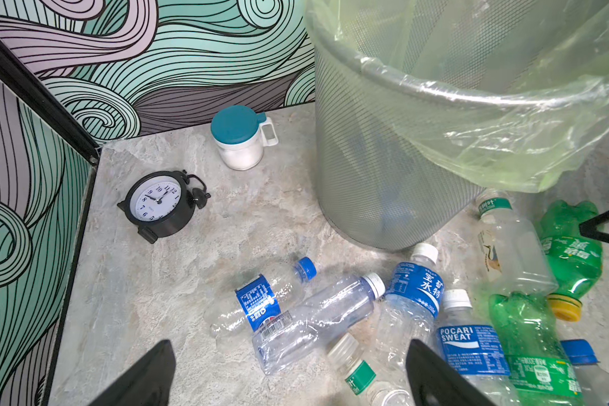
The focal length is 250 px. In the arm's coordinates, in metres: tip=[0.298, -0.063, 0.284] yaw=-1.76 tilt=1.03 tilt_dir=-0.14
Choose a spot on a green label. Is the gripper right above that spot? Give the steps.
Green label: pixel (539, 373)
Spot straight below the gripper: (302, 367)
Gap right in the picture: about 0.251 m
Gap up in the picture: about -0.009 m
Picture right, in the arm's axes = (cos(yaw), sin(yaw)) = (cos(-1.76), sin(-1.76)) = (-0.188, -0.982)
Picture up, in the arm's axes = (-sin(yaw), cos(yaw)) = (0.982, -0.188)
Move = gap right * picture right + gap up * picture up = 0.251 * (-0.188, -0.982) + (-0.009) * (0.982, -0.188) = (-0.056, -0.245) m
New position = tip + move = (0.298, -0.063) + (-0.056, -0.245) = (0.242, -0.308) m
Distance to move = sqrt((-0.056)^2 + (-0.245)^2) = 0.251 m
Lined up (within 0.02 m)? 0.251 >= 0.02, so no
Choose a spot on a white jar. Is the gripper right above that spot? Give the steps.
White jar: pixel (237, 124)
Spot straight below the gripper: (302, 367)
Gap right in the picture: about -0.103 m
Gap up in the picture: about 0.337 m
Picture right, in the arm's axes = (cos(yaw), sin(yaw)) = (cos(-1.76), sin(-1.76)) = (-0.188, -0.982)
Picture up, in the arm's axes = (-sin(yaw), cos(yaw)) = (0.982, -0.188)
Move = gap right * picture right + gap up * picture up = -0.103 * (-0.188, -0.982) + 0.337 * (0.982, -0.188) = (0.350, 0.038) m
New position = tip + move = (0.298, -0.063) + (0.350, 0.038) = (0.648, -0.025) m
Distance to move = sqrt(0.350^2 + 0.038^2) = 0.352 m
Lined up (within 0.02 m)? 0.352 >= 0.02, so no
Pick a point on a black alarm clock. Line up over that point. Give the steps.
Black alarm clock: pixel (159, 203)
Spot straight below the gripper: (302, 367)
Gap right in the picture: about -0.239 m
Gap up in the picture: about 0.225 m
Picture right, in the arm's axes = (cos(yaw), sin(yaw)) = (cos(-1.76), sin(-1.76)) = (-0.188, -0.982)
Picture up, in the arm's axes = (-sin(yaw), cos(yaw)) = (0.982, -0.188)
Move = gap right * picture right + gap up * picture up = -0.239 * (-0.188, -0.982) + 0.225 * (0.982, -0.188) = (0.266, 0.192) m
New position = tip + move = (0.298, -0.063) + (0.266, 0.192) = (0.564, 0.129) m
Distance to move = sqrt(0.266^2 + 0.192^2) = 0.328 m
Lined up to begin with (within 0.02 m)? 0.328 >= 0.02, so no
